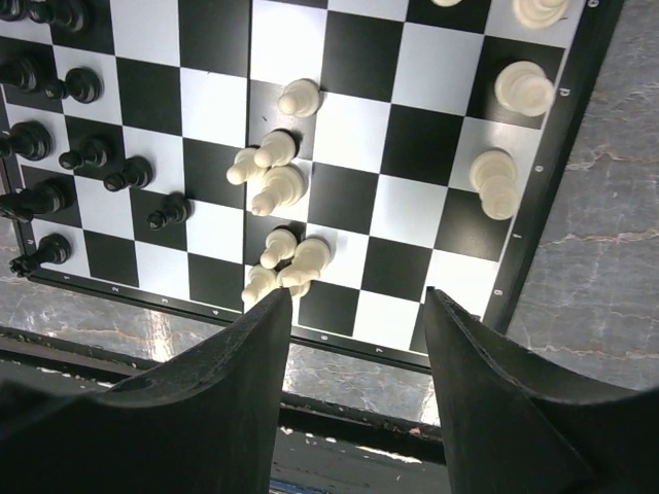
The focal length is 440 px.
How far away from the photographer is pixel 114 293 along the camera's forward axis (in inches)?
10.78

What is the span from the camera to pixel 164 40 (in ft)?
0.655

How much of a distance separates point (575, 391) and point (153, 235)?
0.227 metres

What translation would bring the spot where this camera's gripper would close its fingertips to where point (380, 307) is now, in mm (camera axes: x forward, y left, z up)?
(83, -18, -14)

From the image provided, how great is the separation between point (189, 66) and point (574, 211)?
0.189m

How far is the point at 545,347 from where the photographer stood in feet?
0.778

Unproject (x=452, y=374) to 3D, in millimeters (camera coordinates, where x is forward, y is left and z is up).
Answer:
(101, -29, -30)

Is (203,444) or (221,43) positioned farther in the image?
(221,43)

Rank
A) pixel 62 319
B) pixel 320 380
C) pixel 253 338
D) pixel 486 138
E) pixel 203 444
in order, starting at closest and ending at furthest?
pixel 203 444, pixel 253 338, pixel 486 138, pixel 320 380, pixel 62 319

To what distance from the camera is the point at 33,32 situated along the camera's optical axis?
21.3cm

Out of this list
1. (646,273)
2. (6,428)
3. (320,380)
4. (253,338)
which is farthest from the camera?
(320,380)

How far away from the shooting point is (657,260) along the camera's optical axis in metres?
0.203

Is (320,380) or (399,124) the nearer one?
(399,124)

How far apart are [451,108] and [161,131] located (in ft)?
0.448

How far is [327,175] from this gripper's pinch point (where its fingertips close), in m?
0.079

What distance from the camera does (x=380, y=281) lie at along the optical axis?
0.740ft

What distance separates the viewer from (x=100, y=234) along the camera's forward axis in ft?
0.839

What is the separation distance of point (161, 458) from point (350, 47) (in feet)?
0.551

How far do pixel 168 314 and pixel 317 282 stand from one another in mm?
116

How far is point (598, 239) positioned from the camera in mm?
205

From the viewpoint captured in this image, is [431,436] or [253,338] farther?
[431,436]

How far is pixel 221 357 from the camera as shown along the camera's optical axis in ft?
0.299

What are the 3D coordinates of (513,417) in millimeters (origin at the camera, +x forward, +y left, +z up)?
(61, -26, -24)

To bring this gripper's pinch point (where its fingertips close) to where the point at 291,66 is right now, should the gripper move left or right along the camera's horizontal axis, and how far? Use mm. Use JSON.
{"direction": "left", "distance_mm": 25}

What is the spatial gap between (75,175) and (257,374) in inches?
7.64

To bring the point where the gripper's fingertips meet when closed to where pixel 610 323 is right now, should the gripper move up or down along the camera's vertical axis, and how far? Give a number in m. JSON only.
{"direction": "down", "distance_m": 0.023}

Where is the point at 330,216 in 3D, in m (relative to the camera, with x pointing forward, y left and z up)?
(0.217, -0.001, 0.015)
